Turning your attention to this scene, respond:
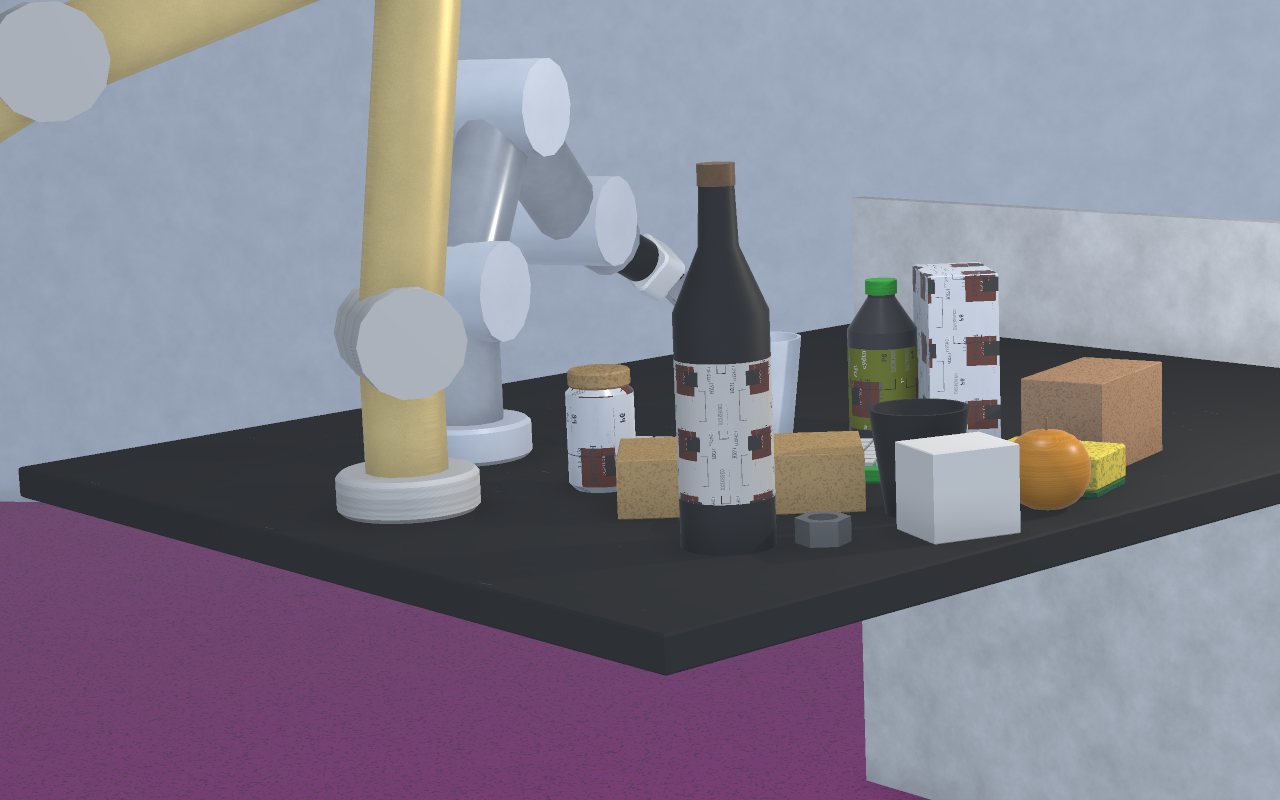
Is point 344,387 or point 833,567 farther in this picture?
point 344,387

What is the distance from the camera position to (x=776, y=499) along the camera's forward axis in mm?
2104

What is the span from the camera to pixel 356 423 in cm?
261.7

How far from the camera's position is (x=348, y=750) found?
352.3cm

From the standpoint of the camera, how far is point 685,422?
6.455 feet

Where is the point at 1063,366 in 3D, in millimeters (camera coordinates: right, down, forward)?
(381, -30, 2286)

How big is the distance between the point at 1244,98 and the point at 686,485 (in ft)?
9.439

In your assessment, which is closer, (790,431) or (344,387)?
(790,431)

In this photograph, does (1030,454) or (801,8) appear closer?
(1030,454)

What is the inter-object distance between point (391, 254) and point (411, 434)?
0.153 meters

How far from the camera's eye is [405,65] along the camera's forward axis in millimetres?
2096

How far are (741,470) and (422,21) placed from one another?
46.7 cm

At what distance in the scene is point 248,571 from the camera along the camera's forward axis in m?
4.612

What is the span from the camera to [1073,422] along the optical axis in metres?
2.209

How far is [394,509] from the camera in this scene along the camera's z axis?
212.5 centimetres

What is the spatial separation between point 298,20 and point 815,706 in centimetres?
201.8

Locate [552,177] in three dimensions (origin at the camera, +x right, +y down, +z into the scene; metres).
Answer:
(-0.087, -0.221, 2.522)
